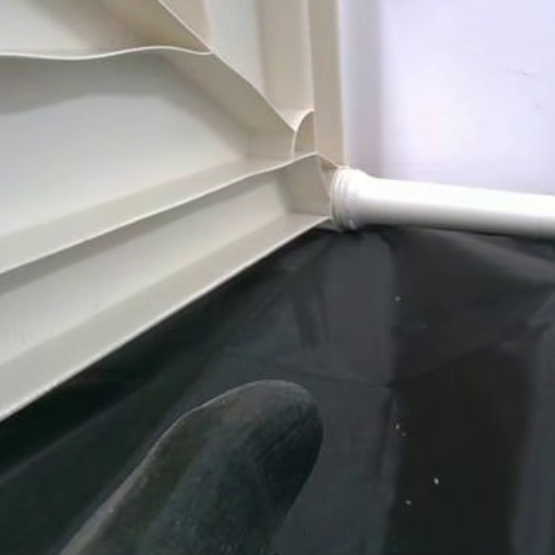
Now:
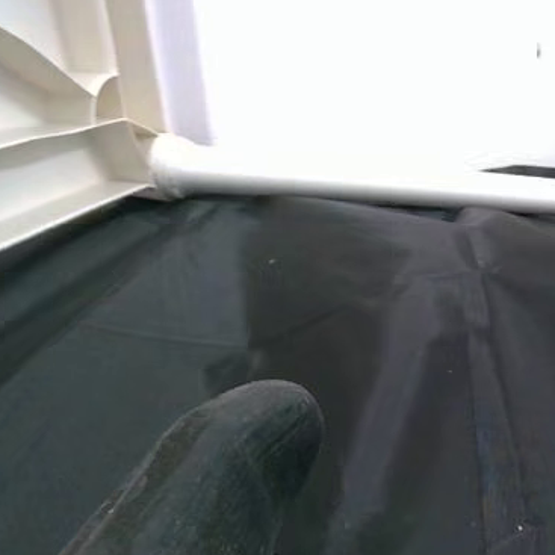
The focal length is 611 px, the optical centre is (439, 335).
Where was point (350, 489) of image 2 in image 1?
[521, 544]
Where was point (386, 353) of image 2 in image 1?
[533, 399]
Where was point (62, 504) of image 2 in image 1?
hidden
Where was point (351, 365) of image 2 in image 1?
[501, 411]
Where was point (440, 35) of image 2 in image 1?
out of view
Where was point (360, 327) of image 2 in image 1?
[503, 370]
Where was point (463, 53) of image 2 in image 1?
out of view
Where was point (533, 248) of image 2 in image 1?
out of view
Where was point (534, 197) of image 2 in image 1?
out of view
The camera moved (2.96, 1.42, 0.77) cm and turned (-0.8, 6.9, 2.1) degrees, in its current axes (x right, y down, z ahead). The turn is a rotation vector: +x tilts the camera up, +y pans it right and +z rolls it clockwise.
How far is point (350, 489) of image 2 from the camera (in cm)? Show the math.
In image 1: (521, 544)
Lens distortion: small
With the camera's turn undone = (521, 544) rotated by (0.8, -6.9, -2.1) degrees = (454, 531)
Disparity in x = 454 − 350 = 104 px
Pixels from centre = 454 − 439 = 15 px
Depth = (focal length × move right − pixels from centre × move ahead) / disparity = (611 × 2.96 − 15 × 0.77) / 104 = (1808.56 − 11.55) / 104 = 1797.01 / 104 = 17.3 cm
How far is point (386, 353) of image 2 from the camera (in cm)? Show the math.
In image 1: (533, 399)
Lens distortion: small
With the camera's turn undone = (533, 399) rotated by (0.8, -6.9, -2.1) degrees = (461, 388)
Disparity in x = 461 − 386 = 75 px
Pixels from centre = 461 − 439 = 22 px
Depth = (focal length × move right − pixels from centre × move ahead) / disparity = (611 × 2.96 − 22 × 0.77) / 75 = (1808.56 − 16.94) / 75 = 1791.62 / 75 = 23.9 cm
